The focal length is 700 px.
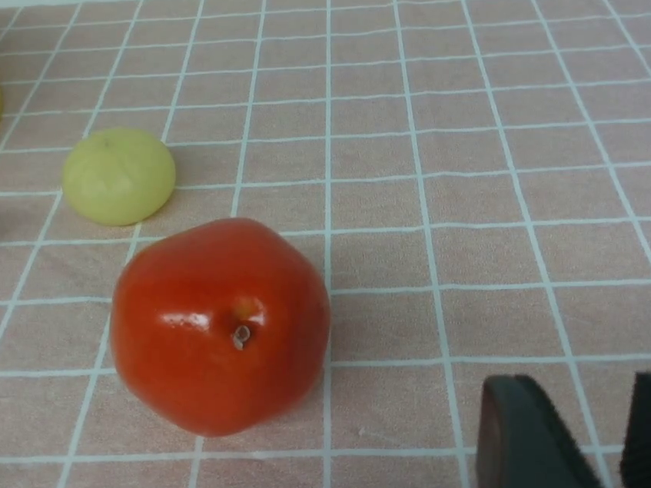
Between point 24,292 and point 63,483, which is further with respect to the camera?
point 24,292

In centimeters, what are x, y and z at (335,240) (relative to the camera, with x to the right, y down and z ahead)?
(0.5, -0.1, 34.1)

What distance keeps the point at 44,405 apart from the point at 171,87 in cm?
24.0

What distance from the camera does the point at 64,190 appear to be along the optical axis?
0.348 m

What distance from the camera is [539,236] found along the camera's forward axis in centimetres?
33.6

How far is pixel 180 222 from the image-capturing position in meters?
0.357

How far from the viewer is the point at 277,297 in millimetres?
225

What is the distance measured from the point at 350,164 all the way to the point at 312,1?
19.9 cm

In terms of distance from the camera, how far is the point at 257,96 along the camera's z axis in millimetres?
438

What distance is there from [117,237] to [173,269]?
133 mm

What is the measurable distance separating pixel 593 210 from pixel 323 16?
0.840 feet

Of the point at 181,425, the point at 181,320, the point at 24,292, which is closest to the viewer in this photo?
the point at 181,320

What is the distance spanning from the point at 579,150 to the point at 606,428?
0.560ft

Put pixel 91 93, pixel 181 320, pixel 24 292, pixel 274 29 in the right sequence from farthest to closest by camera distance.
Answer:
pixel 274 29 > pixel 91 93 > pixel 24 292 > pixel 181 320

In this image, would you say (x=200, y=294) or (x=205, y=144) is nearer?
(x=200, y=294)

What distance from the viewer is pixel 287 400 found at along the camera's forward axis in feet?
0.787

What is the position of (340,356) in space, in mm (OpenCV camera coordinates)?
(6, 47, 291)

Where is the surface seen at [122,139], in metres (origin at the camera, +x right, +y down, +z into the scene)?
(-0.101, -0.052, 0.346)

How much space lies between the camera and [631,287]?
0.311 meters

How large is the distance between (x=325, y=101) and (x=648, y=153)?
183 millimetres

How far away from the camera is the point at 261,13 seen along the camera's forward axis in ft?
1.703

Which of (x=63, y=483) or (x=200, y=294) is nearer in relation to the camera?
(x=200, y=294)

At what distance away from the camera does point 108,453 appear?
26.3 centimetres
